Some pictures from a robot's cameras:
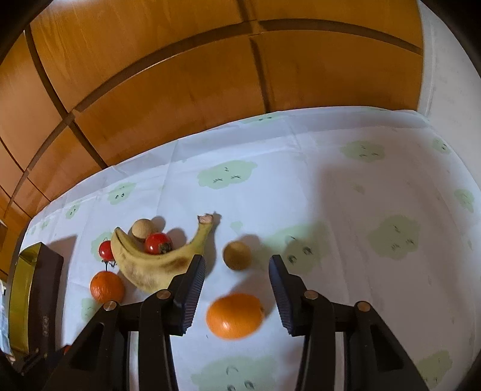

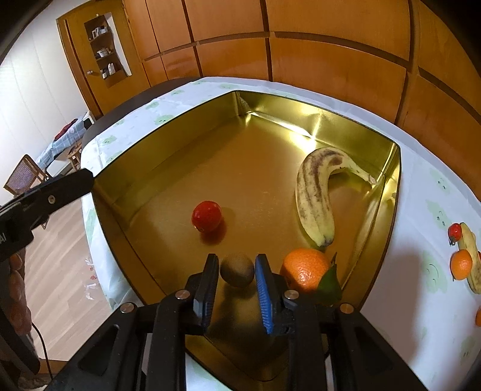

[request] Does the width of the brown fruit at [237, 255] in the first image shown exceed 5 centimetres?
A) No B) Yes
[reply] A
